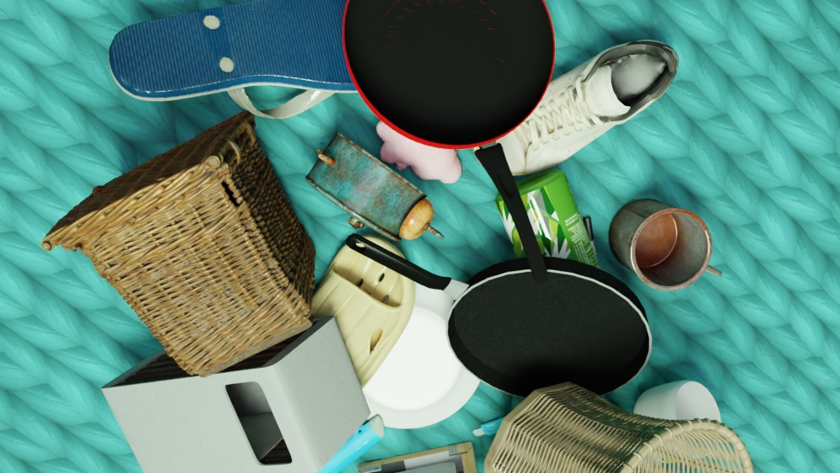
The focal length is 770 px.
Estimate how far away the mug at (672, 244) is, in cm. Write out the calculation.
Edge pixels: (609, 244), (712, 244)
Real size across the line of sight ≈ 11.7 cm
Size in pixels = 712 − 609 = 103 px
Distance = focal length × real size ÷ size in pixels = 770 × 11.7 ÷ 103 = 87.5 cm
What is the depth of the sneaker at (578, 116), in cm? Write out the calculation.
Edge pixels: (505, 155), (673, 48)
Real size across the line of sight ≈ 21.2 cm
Size in pixels = √((673 − 505)² + (155 − 48)²) = 199 px
Distance = focal length × real size ÷ size in pixels = 770 × 21.2 ÷ 199 = 82.0 cm
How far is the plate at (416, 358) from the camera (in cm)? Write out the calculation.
Edge pixels: (450, 297), (387, 427)
Real size across the line of sight ≈ 17.1 cm
Size in pixels = √((450 − 387)² + (427 − 297)²) = 144 px
Distance = focal length × real size ÷ size in pixels = 770 × 17.1 ÷ 144 = 91.4 cm
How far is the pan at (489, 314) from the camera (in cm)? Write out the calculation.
Edge pixels: (349, 247), (616, 279)
Real size across the line of sight ≈ 29.1 cm
Size in pixels = √((616 − 349)² + (279 − 247)²) = 269 px
Distance = focal length × real size ÷ size in pixels = 770 × 29.1 ÷ 269 = 83.3 cm
